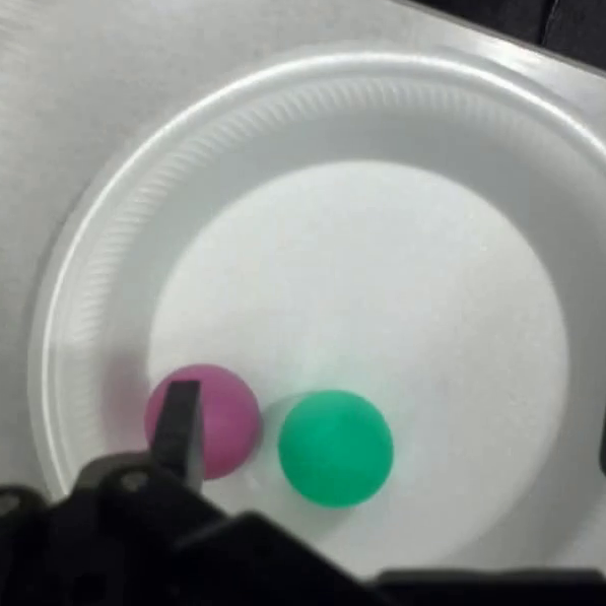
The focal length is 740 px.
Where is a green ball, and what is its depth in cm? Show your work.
Location: (336, 438)
Opposite edges: (335, 391), (335, 507)
Apparent size = 507 − 391 = 116 px
Physical size ≈ 3.9 cm
Depth = focal length × physical size ÷ apparent size = 740 × 3.9 ÷ 116 = 24.9 cm
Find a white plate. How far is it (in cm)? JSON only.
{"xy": [377, 232], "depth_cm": 26.8}
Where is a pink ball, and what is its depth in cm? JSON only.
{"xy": [232, 417], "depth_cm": 24.7}
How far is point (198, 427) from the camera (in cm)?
14.3
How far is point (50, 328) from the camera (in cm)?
25.2
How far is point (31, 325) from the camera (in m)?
0.252
